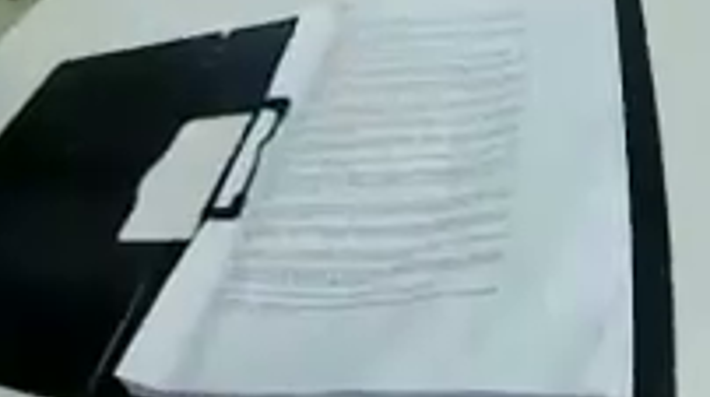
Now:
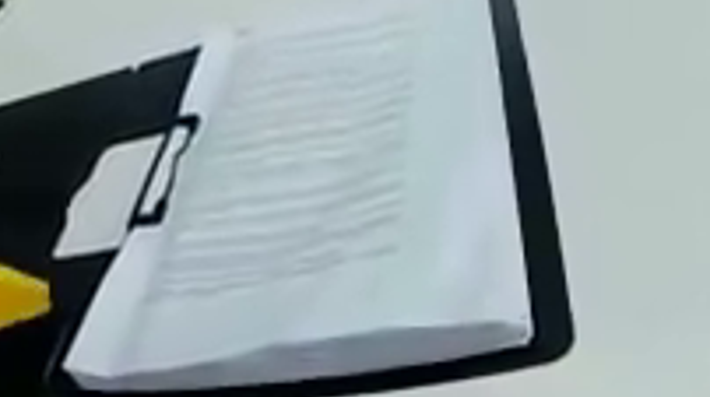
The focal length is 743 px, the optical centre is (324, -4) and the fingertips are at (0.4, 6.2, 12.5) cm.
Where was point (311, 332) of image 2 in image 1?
[392, 375]
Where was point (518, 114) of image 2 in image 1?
[639, 141]
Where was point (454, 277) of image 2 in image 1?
[556, 332]
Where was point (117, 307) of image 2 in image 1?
[181, 311]
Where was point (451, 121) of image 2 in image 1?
[566, 142]
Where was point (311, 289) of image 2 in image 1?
[396, 324]
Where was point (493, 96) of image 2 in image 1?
[614, 117]
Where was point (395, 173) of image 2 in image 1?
[501, 200]
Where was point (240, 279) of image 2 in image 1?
[319, 300]
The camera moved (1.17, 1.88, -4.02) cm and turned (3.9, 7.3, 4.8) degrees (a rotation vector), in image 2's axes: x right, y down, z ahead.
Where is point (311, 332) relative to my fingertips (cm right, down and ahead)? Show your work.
In image 1: (392, 375)
Lens distortion: too large to triangulate
Depth: about 28.1 cm
Right of the camera: about -0.6 cm
Down from the camera: about 13.7 cm
From the fingertips = (right, down, depth) - fingertips = (-0.6, 13.7, 28.1) - (0.4, 6.2, 12.5) = (-1.0, 7.5, 15.6) cm
Between the fingers? no
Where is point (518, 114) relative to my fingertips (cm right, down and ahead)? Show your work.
In image 1: (639, 141)
Lens distortion: too large to triangulate
Depth: about 36.9 cm
Right of the camera: about 9.9 cm
Down from the camera: about 6.0 cm
From the fingertips = (right, down, depth) - fingertips = (9.9, 6.0, 36.9) - (0.4, 6.2, 12.5) = (9.5, -0.2, 24.4) cm
Between the fingers? no
